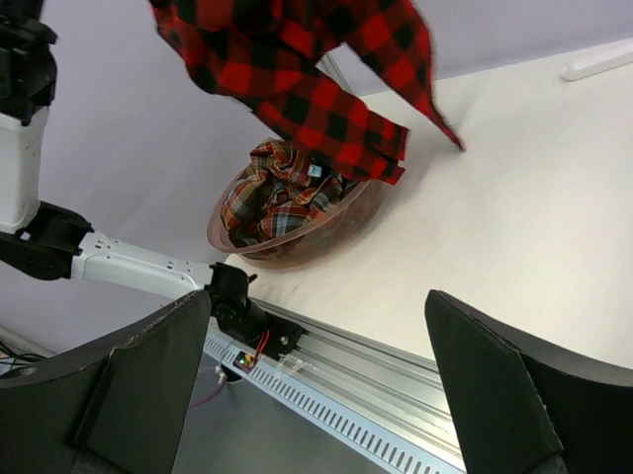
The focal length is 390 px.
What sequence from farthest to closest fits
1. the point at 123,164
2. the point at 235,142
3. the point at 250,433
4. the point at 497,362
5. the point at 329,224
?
the point at 235,142 → the point at 123,164 → the point at 329,224 → the point at 250,433 → the point at 497,362

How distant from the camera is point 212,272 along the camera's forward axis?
0.62 meters

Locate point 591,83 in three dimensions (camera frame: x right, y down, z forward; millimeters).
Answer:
(487, -283, 685)

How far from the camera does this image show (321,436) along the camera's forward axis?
20.41 inches

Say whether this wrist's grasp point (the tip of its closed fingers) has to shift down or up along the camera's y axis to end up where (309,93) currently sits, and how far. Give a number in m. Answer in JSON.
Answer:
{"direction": "up", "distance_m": 0.229}

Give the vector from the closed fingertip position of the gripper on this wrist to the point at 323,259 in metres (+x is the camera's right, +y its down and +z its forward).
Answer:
(0.009, 0.016, 0.612)

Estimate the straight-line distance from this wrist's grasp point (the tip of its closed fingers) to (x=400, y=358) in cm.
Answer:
42.3

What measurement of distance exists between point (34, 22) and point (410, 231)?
572 millimetres

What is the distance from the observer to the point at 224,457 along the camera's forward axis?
0.58 m

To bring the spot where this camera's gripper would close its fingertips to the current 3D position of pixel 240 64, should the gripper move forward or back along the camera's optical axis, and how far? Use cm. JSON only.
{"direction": "forward", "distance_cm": 32.6}

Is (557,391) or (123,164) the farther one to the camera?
(123,164)

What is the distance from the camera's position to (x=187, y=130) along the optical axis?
0.89 m

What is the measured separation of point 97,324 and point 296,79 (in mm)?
657

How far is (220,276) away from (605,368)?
0.59 m

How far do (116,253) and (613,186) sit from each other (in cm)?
70.3

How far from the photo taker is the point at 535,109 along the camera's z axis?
0.72 metres

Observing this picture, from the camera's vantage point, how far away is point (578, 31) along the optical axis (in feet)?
2.51

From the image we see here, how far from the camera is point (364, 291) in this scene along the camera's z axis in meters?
0.65

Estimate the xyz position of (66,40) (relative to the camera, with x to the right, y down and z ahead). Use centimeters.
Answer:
(-47.5, -37.6, 71.6)

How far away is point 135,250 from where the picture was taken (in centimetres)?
57.0

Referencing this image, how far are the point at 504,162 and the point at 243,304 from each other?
0.51 meters

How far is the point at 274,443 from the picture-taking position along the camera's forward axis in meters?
0.55

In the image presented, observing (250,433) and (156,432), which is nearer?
(156,432)

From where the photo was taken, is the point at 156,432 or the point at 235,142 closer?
the point at 156,432

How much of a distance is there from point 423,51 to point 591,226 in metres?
0.34

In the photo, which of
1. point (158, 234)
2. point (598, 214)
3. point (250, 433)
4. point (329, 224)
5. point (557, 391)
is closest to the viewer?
point (557, 391)

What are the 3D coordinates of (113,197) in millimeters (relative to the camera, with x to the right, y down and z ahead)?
(-431, -92, 801)
